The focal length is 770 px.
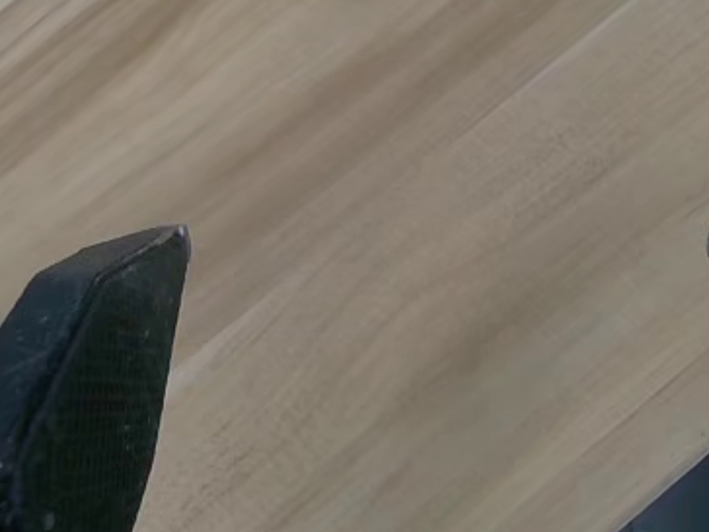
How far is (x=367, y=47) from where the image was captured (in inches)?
9.18

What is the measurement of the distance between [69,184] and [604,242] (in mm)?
170

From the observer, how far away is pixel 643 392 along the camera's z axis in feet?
0.643

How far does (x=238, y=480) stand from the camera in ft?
0.717

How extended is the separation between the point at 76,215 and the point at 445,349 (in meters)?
0.127

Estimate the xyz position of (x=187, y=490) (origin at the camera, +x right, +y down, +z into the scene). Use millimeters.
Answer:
(-46, 62, 222)

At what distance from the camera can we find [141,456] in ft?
0.275

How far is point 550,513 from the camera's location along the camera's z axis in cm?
19.7

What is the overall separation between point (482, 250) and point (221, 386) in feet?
0.275

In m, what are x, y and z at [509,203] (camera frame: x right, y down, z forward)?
(0.044, -0.018, 0.213)

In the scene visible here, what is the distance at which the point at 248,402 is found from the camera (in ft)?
0.728

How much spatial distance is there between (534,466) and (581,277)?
0.166 feet

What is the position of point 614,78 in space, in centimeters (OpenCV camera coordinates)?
(7.5, -5.4, 21.1)

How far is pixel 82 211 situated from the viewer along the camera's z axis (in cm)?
24.9

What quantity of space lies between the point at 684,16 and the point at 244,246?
0.477ft

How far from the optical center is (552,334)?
204mm

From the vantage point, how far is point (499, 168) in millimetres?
215

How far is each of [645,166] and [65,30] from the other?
0.657 feet
